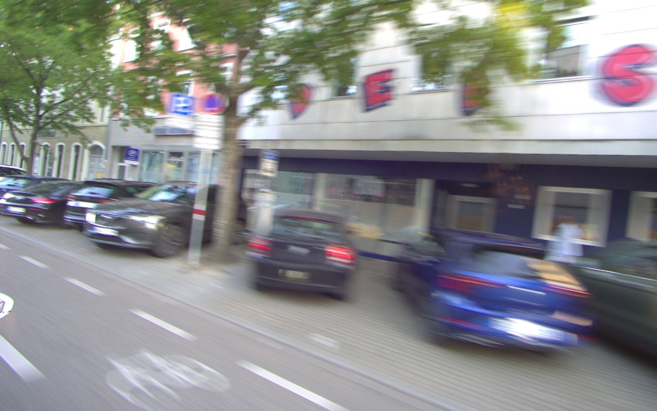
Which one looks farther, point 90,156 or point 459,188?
point 90,156

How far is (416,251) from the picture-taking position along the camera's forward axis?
232 inches

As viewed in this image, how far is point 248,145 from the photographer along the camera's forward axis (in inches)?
461

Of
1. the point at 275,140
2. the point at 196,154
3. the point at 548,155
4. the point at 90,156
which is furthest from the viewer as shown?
the point at 90,156

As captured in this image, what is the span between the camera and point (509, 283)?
3.85 m

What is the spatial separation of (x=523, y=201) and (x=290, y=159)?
7830mm

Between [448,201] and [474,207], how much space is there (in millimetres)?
829

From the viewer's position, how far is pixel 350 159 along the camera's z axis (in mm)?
11222

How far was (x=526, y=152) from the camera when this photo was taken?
23.9 feet

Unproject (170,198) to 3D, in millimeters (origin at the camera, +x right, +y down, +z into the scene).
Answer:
(-4610, -455, 9733)

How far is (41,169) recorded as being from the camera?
82.3ft

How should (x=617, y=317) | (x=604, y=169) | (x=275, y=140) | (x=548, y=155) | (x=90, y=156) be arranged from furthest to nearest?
(x=90, y=156)
(x=275, y=140)
(x=604, y=169)
(x=548, y=155)
(x=617, y=317)

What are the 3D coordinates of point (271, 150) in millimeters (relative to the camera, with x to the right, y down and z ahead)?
(-1735, -1809, 9969)

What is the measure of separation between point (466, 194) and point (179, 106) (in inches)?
346

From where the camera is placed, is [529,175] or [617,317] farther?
[529,175]

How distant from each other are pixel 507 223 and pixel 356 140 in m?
4.52

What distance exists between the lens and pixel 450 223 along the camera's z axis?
37.0ft

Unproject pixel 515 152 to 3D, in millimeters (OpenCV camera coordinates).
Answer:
(4078, -1320, 7419)

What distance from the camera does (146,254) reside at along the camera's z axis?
7881mm

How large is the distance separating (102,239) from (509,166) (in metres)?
9.59

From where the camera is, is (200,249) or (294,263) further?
(200,249)

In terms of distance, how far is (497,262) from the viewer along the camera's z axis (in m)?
4.22

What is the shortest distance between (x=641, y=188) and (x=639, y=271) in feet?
11.7
